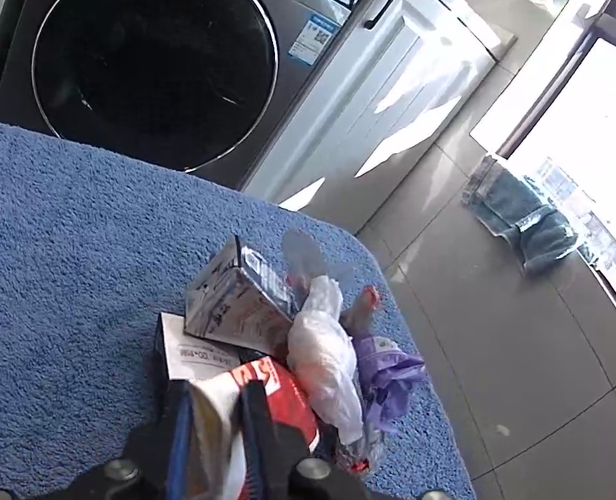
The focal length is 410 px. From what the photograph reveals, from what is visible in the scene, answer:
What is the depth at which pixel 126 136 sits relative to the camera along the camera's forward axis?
0.76 metres

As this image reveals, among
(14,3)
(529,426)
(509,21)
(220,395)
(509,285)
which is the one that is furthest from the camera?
(509,21)

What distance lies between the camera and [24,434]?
0.15m

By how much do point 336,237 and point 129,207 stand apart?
0.889 feet

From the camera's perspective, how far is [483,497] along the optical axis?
2.284ft

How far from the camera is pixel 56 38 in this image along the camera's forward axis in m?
0.57

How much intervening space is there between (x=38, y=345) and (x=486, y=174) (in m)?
0.97

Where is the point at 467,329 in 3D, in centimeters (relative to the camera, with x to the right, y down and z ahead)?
(37.1, 17.1, 87.5)

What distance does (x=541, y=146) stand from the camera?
984mm

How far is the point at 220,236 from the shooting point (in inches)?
14.39

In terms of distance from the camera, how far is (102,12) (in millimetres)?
573

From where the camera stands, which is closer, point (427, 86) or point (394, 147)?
point (427, 86)

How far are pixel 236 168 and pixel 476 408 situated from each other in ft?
2.50

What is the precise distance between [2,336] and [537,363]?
86.0cm

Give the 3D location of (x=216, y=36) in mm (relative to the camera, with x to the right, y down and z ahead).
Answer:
(-151, -403, 680)

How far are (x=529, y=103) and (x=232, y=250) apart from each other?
108.0 centimetres

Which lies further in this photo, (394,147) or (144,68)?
(394,147)

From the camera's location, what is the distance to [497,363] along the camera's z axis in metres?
0.79

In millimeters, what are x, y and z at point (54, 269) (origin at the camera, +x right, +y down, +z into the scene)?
(-163, 11, 229)

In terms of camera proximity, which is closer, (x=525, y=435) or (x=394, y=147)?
(x=525, y=435)

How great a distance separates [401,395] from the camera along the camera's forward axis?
253 millimetres

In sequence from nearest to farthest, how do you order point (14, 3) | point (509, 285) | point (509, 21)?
1. point (14, 3)
2. point (509, 285)
3. point (509, 21)

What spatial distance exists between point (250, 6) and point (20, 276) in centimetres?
65.6
